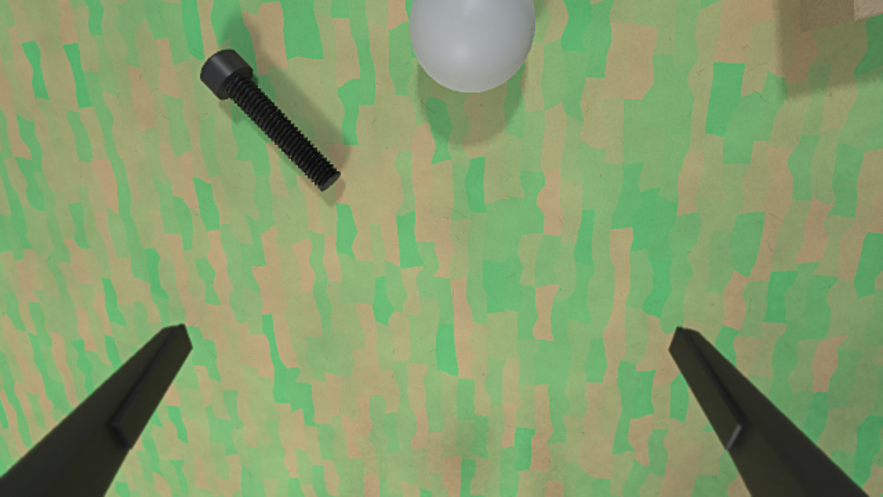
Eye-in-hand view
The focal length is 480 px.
The ball: how far in front of the fingers, along the direction the hand points (centimetres)?

About 13.6 centimetres.

From the tips of the fingers, how far forward along the approach axis is the bolt (centimetres)?

Estimated 19.2 centimetres.

Is the point at [186, 232] within a radius of 18 centimetres around the gripper fingertips? Answer yes or no.

No

